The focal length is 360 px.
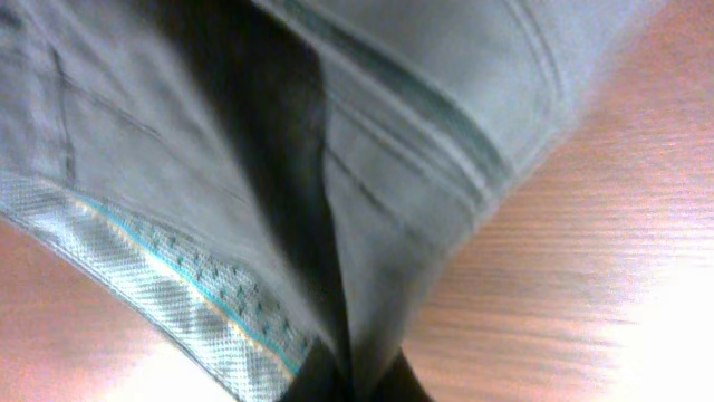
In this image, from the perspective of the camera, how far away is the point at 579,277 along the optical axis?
0.10 meters

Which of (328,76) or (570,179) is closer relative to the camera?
(570,179)

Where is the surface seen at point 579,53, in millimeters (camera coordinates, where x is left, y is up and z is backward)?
(-59, 39, -94)

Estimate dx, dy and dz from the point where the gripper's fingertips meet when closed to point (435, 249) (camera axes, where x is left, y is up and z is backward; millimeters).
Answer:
(-26, 19, -21)

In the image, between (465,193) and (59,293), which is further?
(59,293)

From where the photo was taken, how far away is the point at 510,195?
0.11 meters

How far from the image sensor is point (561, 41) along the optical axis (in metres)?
0.10

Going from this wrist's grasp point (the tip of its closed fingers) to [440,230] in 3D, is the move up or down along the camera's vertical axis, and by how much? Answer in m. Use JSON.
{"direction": "up", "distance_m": 0.025}

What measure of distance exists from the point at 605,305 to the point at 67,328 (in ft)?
0.78

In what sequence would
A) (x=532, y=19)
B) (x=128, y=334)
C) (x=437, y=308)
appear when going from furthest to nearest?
1. (x=128, y=334)
2. (x=437, y=308)
3. (x=532, y=19)

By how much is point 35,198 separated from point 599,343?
0.24 m

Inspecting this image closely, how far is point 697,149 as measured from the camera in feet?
0.29

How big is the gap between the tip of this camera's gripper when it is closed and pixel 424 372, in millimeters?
44

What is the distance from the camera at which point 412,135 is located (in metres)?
0.12

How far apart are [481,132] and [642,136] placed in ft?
0.13

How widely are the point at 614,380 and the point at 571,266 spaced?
36 millimetres

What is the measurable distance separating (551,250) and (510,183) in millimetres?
22

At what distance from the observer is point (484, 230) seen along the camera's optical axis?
11.0 cm

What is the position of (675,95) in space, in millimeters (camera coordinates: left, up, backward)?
(-80, 26, -90)

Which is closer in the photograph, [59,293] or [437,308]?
[437,308]

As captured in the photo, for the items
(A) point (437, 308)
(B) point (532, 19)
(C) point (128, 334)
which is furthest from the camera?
(C) point (128, 334)

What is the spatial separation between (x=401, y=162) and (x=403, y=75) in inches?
1.07

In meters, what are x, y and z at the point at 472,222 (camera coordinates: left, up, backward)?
(-0.036, -0.007, -0.111)

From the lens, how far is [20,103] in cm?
17.0

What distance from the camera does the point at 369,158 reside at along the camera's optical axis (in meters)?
0.12

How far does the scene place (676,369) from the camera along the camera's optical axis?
3.88 inches

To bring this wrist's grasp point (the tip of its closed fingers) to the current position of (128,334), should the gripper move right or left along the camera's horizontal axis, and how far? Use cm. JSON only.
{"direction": "left", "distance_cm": 10.7}
